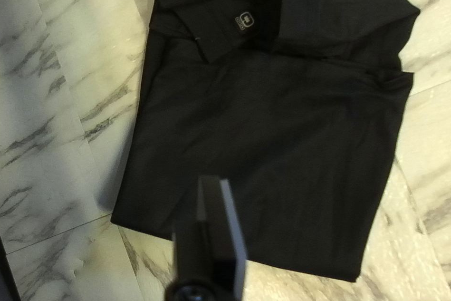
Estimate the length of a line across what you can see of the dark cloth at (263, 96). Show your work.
Real span ≈ 27.1 cm
Edge pixels: (142, 83), (402, 113)
Apparent span = √((402 - 142)² + (113 - 83)²) = 262 px
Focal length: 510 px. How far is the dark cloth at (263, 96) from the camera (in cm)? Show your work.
Distance = focal length × real span / apparent span = 510 × 27.1 / 262 = 52.8 cm
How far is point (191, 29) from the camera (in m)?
0.560
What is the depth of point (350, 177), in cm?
52.2
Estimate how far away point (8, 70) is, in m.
0.645
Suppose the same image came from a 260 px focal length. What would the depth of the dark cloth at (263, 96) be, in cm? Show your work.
Distance = focal length × real span / apparent span = 260 × 27.1 / 262 = 26.9 cm
